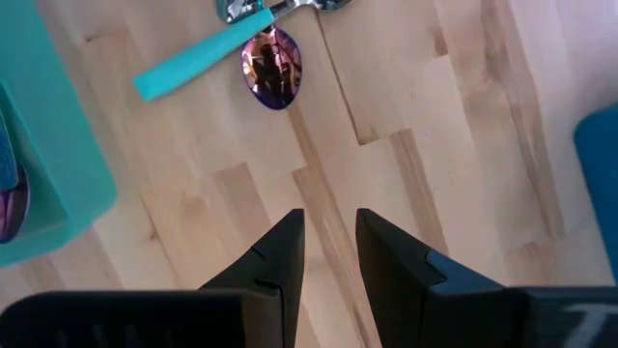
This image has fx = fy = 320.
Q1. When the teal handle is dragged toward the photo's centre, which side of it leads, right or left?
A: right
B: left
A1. A

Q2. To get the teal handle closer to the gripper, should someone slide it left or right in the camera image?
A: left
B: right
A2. B

